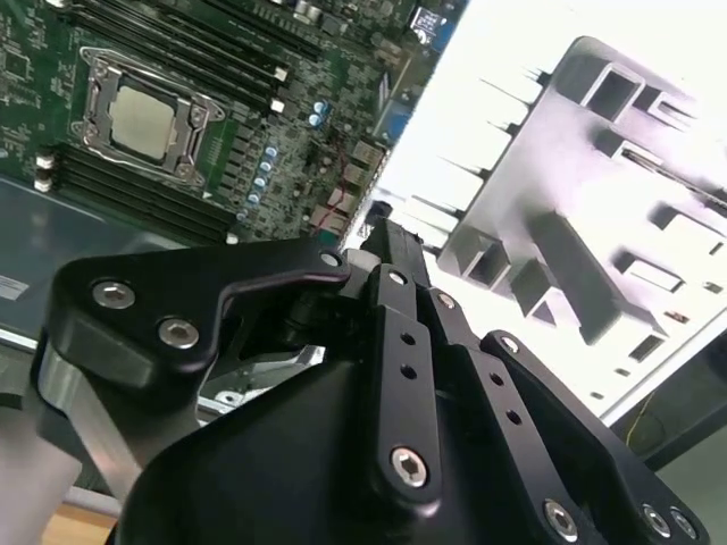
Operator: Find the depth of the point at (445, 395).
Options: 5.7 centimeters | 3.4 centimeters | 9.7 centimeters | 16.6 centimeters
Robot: 9.7 centimeters
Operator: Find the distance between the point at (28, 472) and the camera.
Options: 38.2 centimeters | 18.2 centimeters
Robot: 38.2 centimeters
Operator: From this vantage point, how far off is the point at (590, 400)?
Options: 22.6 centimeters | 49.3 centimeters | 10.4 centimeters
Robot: 49.3 centimeters
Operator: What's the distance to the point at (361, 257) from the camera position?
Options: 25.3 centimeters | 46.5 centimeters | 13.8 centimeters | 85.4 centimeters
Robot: 13.8 centimeters
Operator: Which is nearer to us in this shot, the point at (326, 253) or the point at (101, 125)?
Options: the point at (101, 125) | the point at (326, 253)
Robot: the point at (326, 253)
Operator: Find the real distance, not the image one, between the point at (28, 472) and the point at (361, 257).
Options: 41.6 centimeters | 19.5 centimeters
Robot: 41.6 centimeters
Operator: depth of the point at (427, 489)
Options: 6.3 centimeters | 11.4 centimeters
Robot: 6.3 centimeters
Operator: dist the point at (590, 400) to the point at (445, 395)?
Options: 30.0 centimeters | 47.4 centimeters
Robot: 47.4 centimeters
